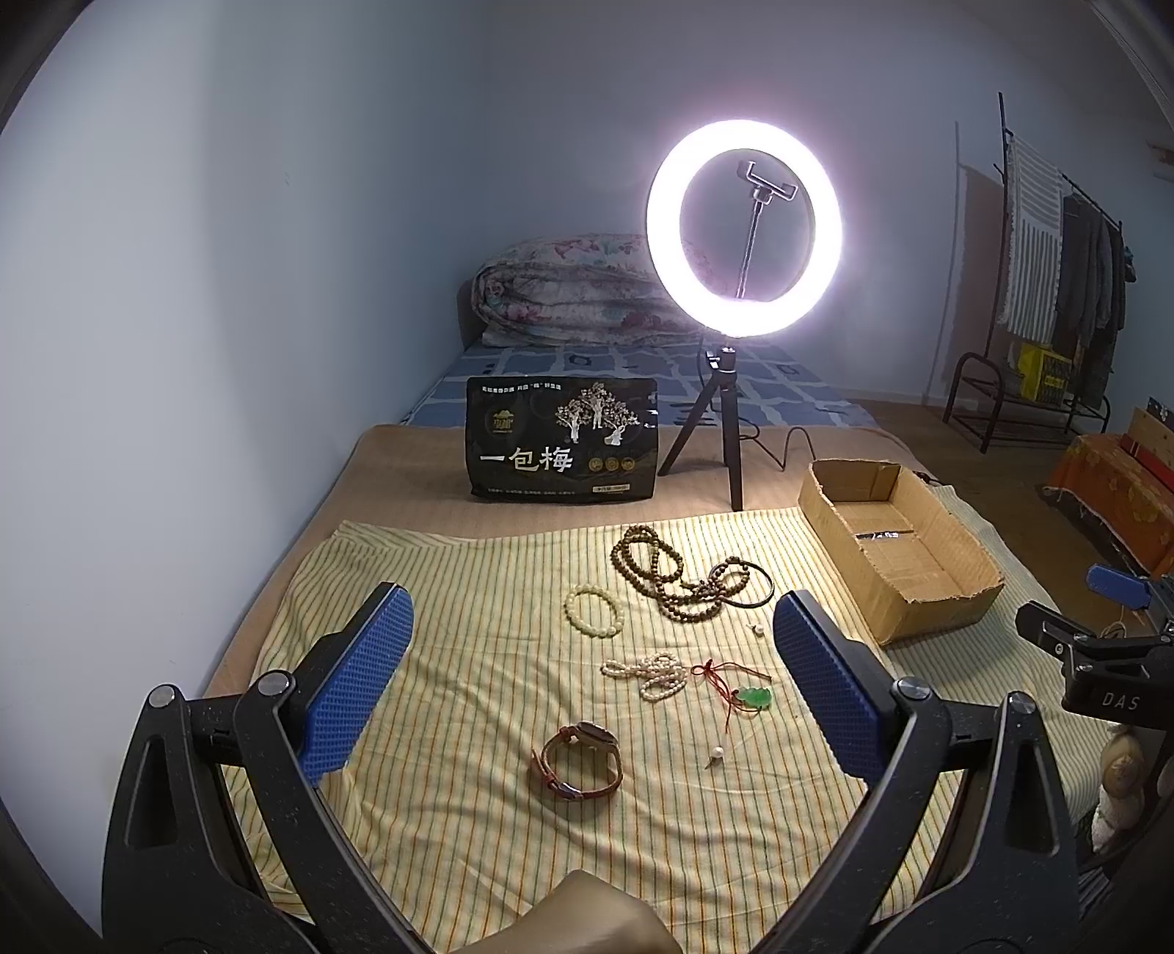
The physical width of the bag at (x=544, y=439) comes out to 15 cm.
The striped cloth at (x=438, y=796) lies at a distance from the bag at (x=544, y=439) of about 40 cm.
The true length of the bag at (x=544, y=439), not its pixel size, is 23 cm.
